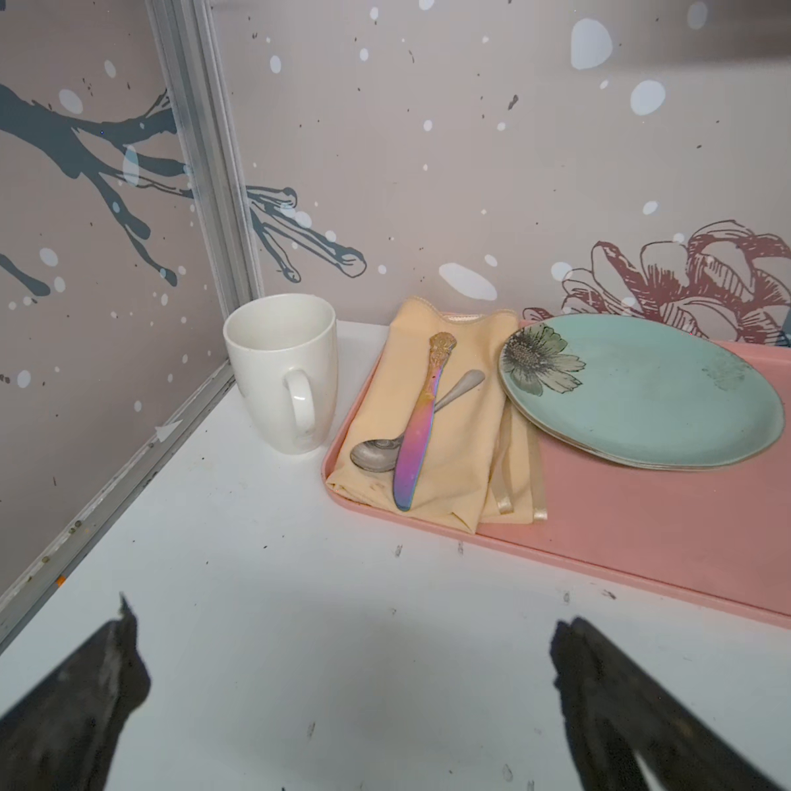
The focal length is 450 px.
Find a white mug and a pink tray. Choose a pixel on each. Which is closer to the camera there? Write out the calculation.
White mug: at (283, 370), depth ≈ 29.6 cm
Pink tray: at (737, 548), depth ≈ 26.5 cm
Depths: 26.5 < 29.6
Answer: pink tray
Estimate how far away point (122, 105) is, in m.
0.384
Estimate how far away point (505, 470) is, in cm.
31.5
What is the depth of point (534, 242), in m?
0.436
